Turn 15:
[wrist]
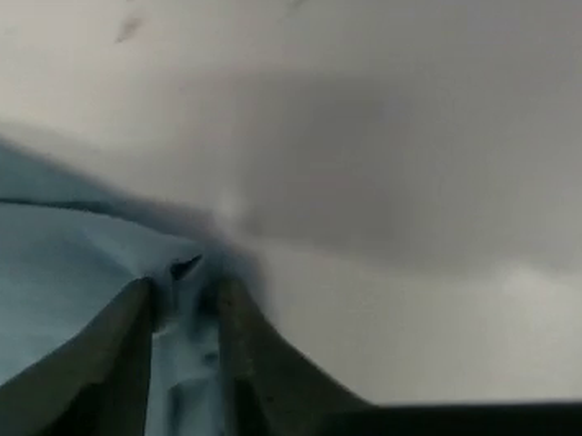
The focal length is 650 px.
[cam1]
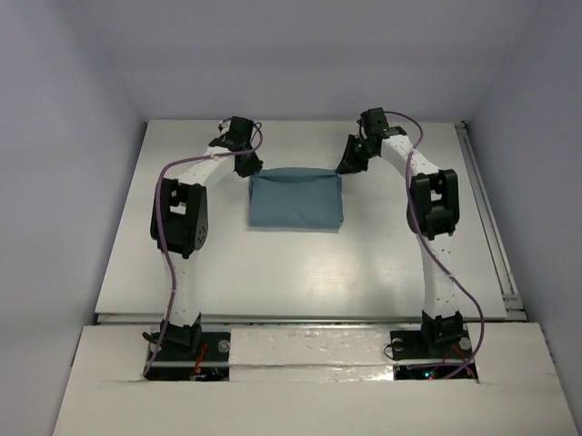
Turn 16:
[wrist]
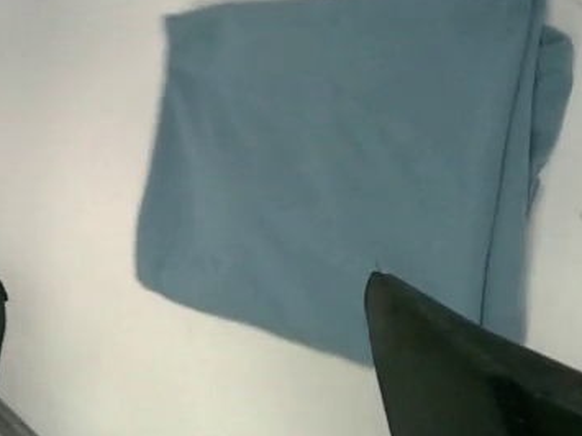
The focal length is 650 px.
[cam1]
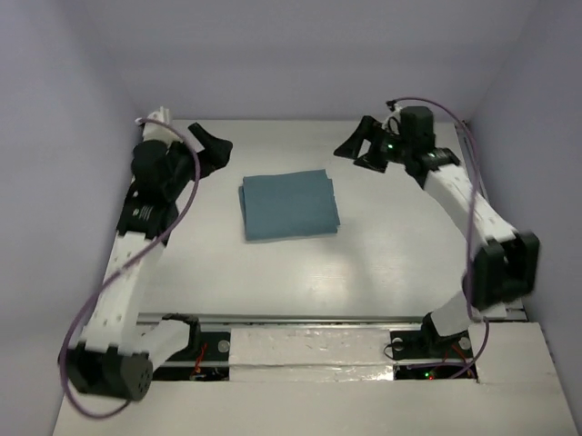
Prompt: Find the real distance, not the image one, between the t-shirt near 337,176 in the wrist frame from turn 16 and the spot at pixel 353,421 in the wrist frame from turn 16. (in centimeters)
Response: 15.2

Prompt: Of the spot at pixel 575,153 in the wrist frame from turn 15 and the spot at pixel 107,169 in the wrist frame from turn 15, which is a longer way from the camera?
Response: spot at pixel 107,169 in the wrist frame from turn 15

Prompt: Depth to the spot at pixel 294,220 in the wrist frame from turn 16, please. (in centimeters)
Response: 43.1

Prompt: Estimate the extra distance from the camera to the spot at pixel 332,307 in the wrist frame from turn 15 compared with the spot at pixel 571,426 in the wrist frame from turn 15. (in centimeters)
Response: 13.3

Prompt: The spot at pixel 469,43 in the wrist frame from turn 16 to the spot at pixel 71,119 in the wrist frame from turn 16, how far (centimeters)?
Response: 38.3

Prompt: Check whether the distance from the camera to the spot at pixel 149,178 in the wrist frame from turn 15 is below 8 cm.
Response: no

